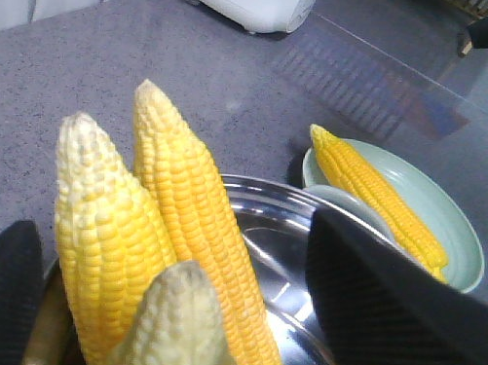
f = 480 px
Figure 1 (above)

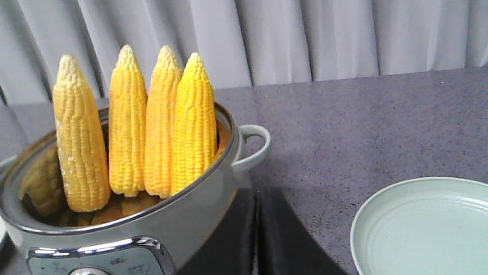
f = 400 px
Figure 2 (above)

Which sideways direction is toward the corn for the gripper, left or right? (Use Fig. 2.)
Left.
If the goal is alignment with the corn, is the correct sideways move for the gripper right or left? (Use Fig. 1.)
Left.
